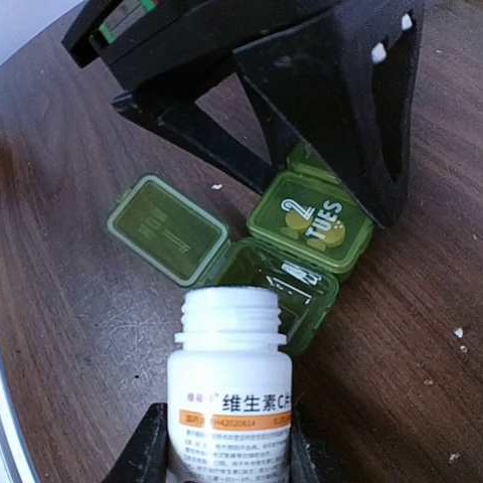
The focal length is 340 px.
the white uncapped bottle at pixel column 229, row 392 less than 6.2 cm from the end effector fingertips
yes
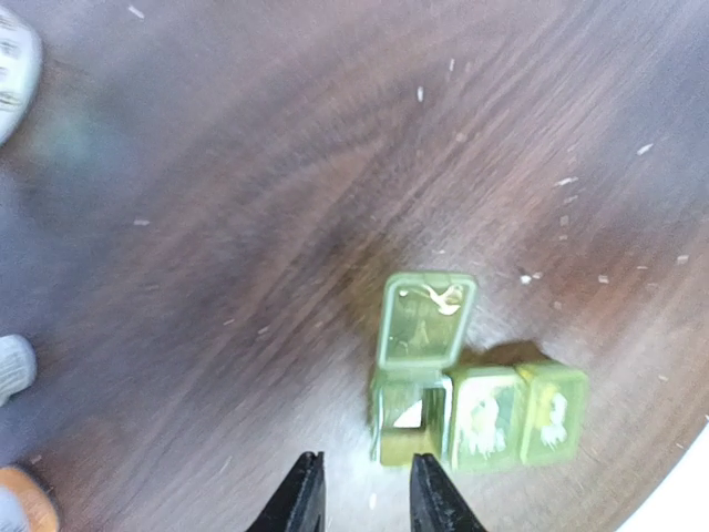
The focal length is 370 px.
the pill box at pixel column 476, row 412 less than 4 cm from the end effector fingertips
no
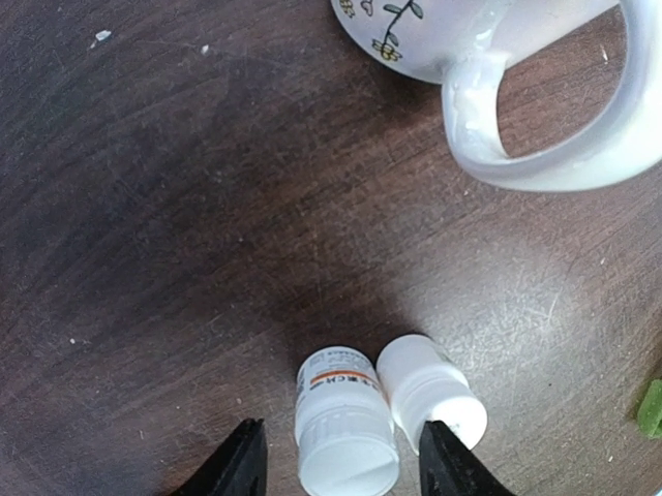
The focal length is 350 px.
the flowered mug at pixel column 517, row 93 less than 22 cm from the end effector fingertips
yes
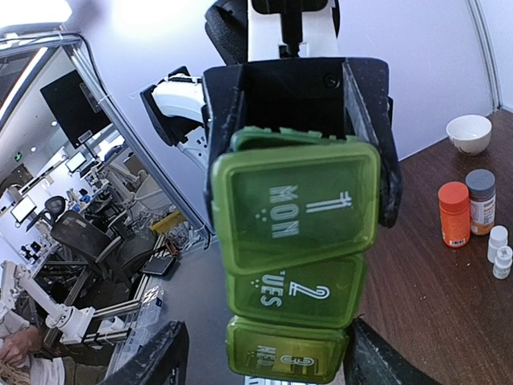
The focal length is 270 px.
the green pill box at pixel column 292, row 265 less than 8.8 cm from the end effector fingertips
yes
